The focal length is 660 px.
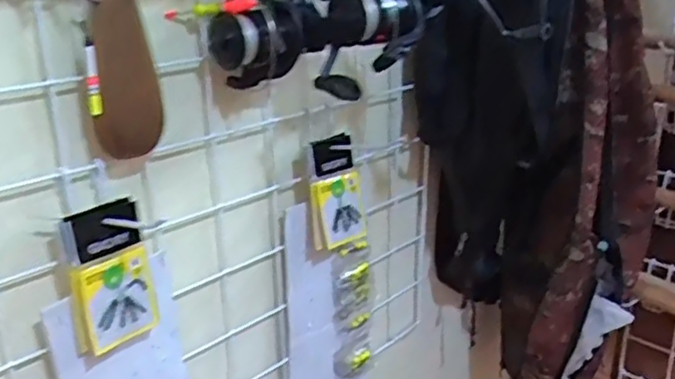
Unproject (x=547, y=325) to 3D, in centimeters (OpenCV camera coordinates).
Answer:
(23.8, 15.4, 74.4)

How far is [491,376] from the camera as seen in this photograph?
3.209 feet

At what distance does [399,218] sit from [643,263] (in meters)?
0.342

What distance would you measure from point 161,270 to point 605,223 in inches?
20.38

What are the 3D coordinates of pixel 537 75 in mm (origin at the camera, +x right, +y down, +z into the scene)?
(168, -96, 552)

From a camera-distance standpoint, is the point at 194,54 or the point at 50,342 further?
the point at 194,54

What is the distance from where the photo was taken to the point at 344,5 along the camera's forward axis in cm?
45.3

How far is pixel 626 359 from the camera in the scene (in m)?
0.890

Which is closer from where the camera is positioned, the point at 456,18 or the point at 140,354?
the point at 140,354

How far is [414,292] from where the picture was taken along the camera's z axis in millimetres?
783

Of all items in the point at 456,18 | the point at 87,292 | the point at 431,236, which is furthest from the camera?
the point at 431,236

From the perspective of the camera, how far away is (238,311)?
0.583 metres

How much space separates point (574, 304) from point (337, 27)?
0.454m

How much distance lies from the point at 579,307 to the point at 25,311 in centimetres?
57.3

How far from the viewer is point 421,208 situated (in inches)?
29.14

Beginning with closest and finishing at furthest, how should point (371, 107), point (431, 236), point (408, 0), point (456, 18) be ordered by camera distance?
point (408, 0), point (456, 18), point (371, 107), point (431, 236)

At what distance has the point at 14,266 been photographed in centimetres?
42.4

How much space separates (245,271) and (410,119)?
0.772ft

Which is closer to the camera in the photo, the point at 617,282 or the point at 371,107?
the point at 371,107

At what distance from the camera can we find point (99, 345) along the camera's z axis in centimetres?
43.9

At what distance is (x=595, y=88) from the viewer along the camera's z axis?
667 millimetres

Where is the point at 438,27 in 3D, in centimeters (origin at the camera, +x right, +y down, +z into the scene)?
(9.4, -15.0, 60.8)

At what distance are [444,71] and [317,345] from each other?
11.50 inches
